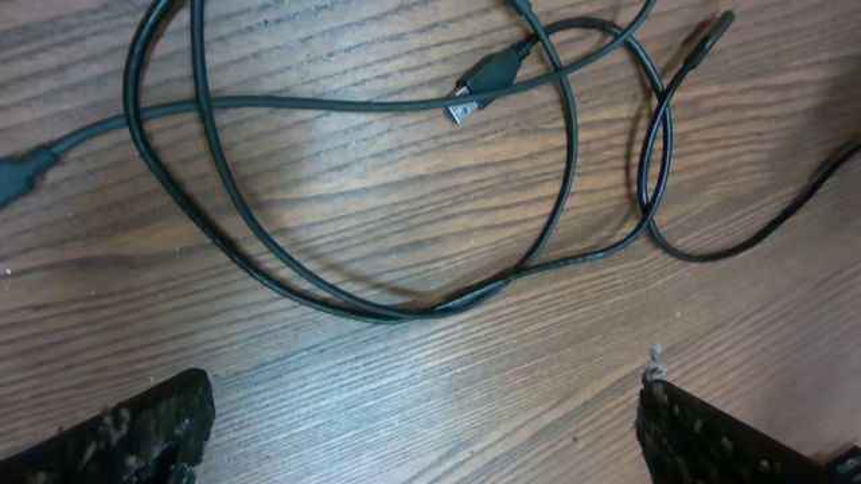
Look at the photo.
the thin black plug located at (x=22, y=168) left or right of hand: left
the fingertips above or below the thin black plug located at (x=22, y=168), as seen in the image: below
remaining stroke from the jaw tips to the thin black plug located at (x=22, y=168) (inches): 3
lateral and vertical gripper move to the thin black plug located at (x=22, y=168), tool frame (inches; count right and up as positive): [-6, 1]
